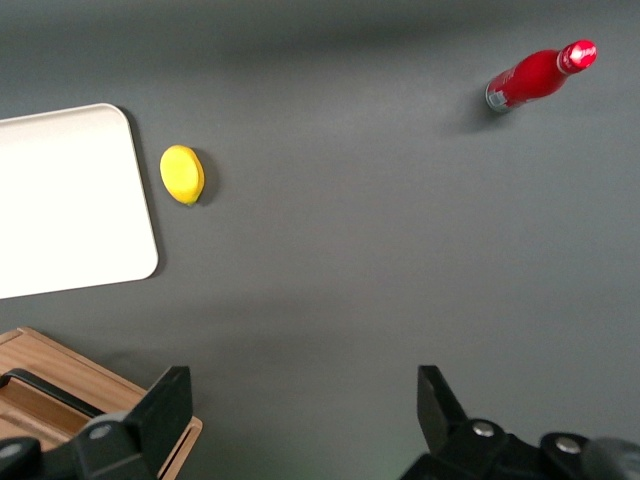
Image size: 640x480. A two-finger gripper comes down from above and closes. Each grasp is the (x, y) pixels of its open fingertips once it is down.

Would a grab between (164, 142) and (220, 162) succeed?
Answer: No

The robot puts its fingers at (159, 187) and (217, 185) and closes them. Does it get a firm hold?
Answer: Yes

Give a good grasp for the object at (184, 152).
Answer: [[158, 160], [212, 188]]

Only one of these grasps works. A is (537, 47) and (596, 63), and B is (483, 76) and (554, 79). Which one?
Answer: A

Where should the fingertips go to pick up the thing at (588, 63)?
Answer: [[549, 100], [561, 26]]

